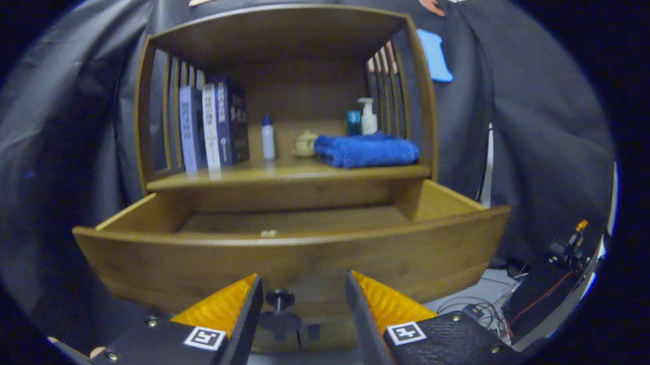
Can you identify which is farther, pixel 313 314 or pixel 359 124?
pixel 359 124

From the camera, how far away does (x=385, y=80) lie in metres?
0.503

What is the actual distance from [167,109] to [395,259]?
1.749 ft

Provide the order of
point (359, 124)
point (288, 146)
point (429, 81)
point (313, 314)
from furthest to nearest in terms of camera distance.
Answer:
point (288, 146), point (359, 124), point (429, 81), point (313, 314)

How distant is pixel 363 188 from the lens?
48.6cm

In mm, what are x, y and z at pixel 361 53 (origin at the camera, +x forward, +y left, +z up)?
(557, -124, 457)

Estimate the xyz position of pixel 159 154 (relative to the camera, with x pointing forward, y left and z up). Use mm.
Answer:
(574, 550, 118)

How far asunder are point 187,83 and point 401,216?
2.157 ft

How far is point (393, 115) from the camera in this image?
512 millimetres

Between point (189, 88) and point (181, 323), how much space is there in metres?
0.571

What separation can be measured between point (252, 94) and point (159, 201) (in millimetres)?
474

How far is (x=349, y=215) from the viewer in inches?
17.69

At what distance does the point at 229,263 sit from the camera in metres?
0.142

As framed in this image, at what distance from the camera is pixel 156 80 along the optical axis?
51.1 cm

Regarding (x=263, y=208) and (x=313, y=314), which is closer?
(x=313, y=314)

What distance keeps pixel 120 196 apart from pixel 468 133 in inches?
52.02

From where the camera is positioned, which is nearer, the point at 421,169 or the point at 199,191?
the point at 421,169

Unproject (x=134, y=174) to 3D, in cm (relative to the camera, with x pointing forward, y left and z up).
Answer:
(51.2, 61.7, 4.2)

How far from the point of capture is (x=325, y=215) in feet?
1.477

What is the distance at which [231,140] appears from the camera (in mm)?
504

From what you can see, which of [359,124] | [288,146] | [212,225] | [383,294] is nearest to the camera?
[383,294]

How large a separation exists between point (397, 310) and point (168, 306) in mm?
234

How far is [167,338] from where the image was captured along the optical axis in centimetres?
4.2
